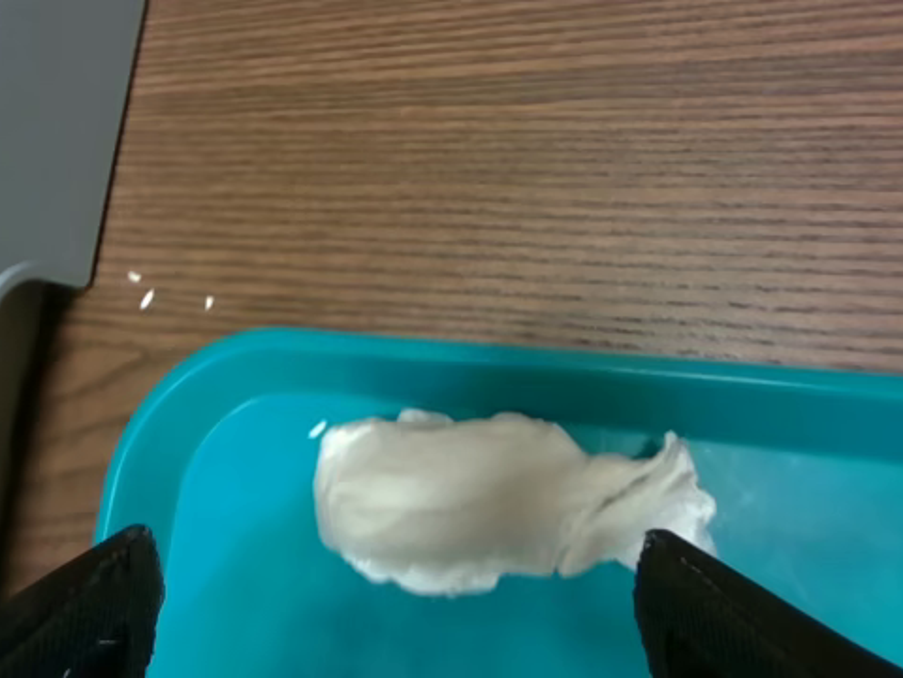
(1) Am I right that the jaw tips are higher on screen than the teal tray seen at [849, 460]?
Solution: no
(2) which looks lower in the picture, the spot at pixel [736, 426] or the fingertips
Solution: the fingertips
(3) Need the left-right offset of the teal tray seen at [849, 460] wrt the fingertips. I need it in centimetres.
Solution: right 10
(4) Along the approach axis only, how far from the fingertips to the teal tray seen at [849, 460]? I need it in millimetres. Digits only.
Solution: 43
